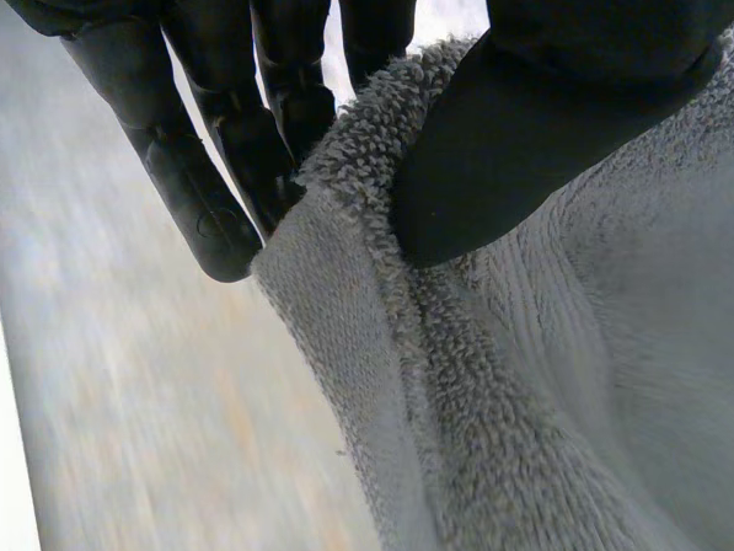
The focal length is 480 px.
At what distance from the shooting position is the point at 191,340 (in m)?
0.573

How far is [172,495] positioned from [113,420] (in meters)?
0.112

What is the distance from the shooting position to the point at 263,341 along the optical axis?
0.570m

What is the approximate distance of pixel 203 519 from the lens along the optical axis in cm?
48.8

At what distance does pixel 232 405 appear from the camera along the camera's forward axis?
0.538 m

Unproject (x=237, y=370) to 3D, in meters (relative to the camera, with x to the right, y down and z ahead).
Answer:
(-0.150, 0.110, 0.556)

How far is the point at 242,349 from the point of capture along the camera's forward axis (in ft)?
1.856

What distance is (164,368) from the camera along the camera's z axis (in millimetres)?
559

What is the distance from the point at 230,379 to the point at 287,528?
0.170m

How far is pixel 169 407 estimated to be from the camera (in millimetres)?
539

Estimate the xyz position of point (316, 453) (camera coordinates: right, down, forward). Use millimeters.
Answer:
(-54, 189, 512)

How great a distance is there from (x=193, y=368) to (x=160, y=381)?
1.59 inches

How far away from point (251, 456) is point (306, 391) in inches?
3.52

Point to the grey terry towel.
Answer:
(579, 406)

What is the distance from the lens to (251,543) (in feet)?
1.562
